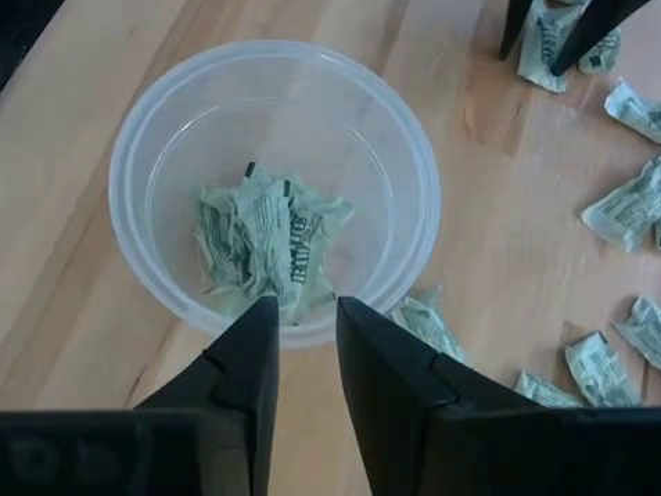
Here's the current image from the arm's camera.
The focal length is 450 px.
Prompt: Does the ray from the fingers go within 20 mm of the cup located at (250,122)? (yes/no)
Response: No.

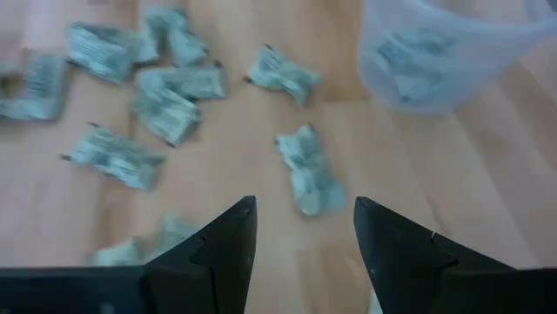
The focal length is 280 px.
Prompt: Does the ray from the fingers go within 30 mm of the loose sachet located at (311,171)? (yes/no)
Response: Yes.

